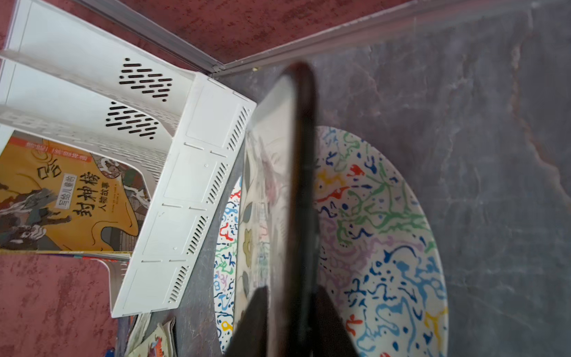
the depth at the spot at 227,243, in centimetres?
26.7
Which object, the spot at 162,269 or the spot at 409,60, has more distance to the camera?
spot at 162,269
Next: the spot at 211,54 or the spot at 114,210, which is closer to the camera?
spot at 114,210
Tell me how far into the scene the spot at 520,47 sits, measured from the camera. (Unit: centimetres)
13.4
